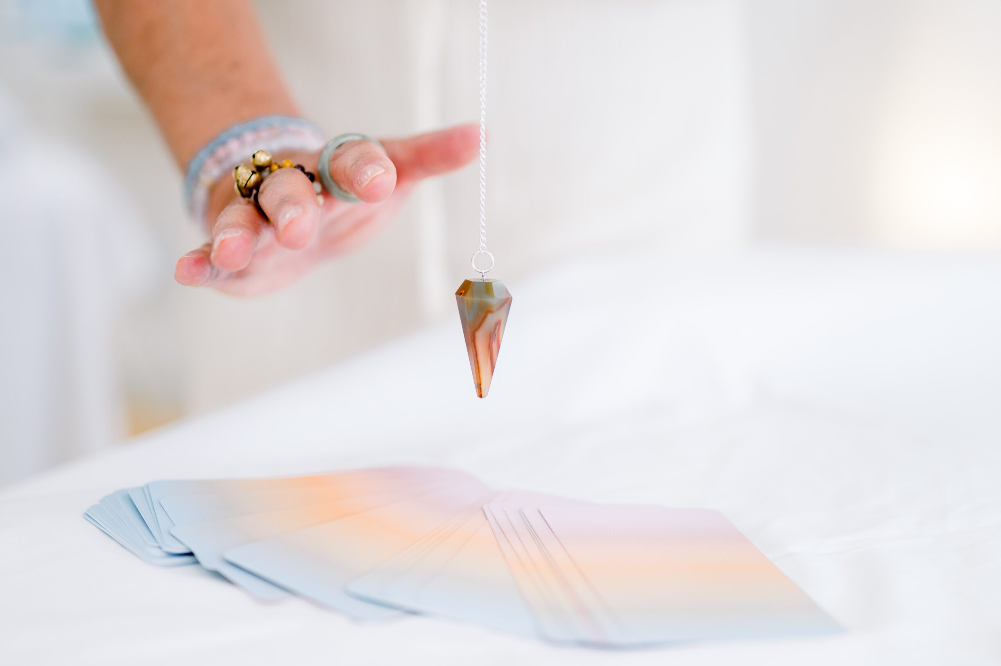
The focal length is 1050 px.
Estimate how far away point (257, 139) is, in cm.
46.3
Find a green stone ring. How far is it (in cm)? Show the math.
Pixel: (326, 164)
Opposite edges: (330, 193), (345, 134)
Apparent size = √((345 − 330)² + (193 − 134)²) = 61 px
Actual size ≈ 2.3 cm
Depth = focal length × actual size ÷ apparent size = 1050 × 2.3 ÷ 61 = 39.6 cm
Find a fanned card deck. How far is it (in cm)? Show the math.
Pixel: (469, 558)
Opposite edges: (90, 510), (835, 624)
Apparent size = √((835 − 90)² + (624 − 510)²) = 754 px
Actual size ≈ 21.9 cm
Depth = focal length × actual size ÷ apparent size = 1050 × 21.9 ÷ 754 = 30.5 cm
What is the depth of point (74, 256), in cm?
63.8
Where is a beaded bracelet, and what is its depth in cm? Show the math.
Pixel: (244, 145)
Opposite edges: (184, 185), (305, 119)
Apparent size = √((305 − 184)² + (185 − 119)²) = 138 px
Actual size ≈ 6.1 cm
Depth = focal length × actual size ÷ apparent size = 1050 × 6.1 ÷ 138 = 46.4 cm
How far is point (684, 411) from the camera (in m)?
0.447
